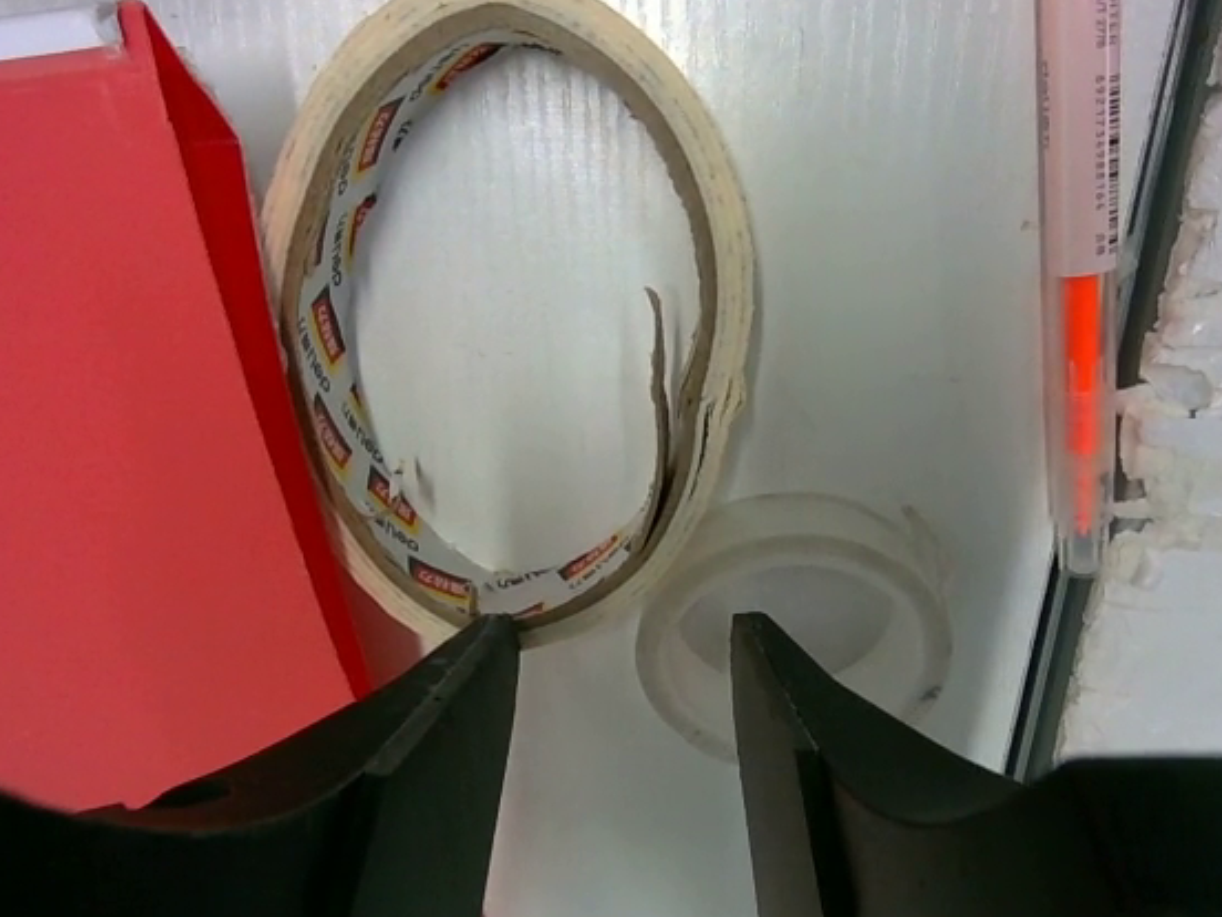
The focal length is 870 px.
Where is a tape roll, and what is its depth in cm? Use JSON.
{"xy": [410, 49], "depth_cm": 11.8}
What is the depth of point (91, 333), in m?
0.126
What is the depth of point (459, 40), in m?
0.121
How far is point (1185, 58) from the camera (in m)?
0.125
